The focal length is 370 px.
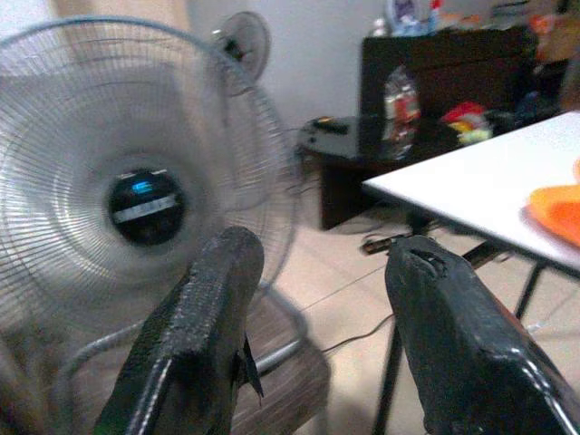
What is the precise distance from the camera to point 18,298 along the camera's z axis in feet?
1.282

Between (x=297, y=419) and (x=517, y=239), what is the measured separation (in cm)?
41.2

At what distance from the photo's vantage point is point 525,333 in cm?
6.0

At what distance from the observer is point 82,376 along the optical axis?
20.31 inches

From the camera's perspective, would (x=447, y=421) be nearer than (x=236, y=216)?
Yes

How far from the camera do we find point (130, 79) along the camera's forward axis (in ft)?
1.312

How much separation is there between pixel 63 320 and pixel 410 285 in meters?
0.455

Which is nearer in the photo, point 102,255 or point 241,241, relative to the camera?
point 241,241

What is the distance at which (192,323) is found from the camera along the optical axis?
0.061 metres

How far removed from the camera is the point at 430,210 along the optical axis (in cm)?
48.0

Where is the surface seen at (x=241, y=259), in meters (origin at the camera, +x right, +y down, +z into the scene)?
(-0.011, 0.009, 0.081)

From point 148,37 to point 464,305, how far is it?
1.426ft

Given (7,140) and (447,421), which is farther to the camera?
(7,140)

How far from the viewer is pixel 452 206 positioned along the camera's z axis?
484 mm

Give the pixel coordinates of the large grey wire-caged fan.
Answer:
[135, 195]

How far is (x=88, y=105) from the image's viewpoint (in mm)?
390

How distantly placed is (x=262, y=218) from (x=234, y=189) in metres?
0.056

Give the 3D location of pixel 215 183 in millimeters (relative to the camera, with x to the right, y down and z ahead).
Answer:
(-96, -41, 456)
